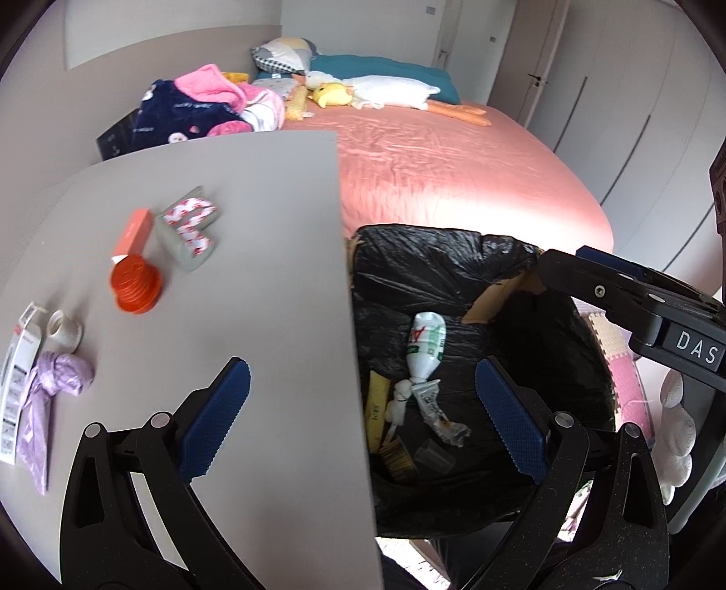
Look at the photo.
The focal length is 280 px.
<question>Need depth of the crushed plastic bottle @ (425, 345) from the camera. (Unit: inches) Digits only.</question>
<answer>18.4</answer>
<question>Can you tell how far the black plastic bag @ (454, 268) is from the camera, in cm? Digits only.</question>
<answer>42.1</answer>
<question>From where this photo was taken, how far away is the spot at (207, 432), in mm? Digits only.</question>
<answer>69</answer>
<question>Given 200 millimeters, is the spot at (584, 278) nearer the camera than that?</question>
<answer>yes</answer>
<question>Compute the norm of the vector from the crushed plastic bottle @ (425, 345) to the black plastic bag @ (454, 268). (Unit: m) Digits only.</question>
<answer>0.141</answer>
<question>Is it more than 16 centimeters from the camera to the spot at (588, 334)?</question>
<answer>yes</answer>
